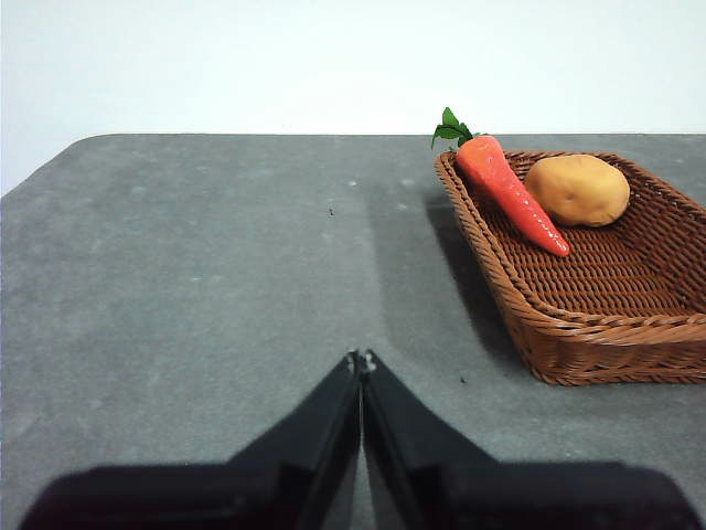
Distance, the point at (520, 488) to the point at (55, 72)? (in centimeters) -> I'd say 79.5 cm.
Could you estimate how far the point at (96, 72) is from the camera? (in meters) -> Around 0.671 m.
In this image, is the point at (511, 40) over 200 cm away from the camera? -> No
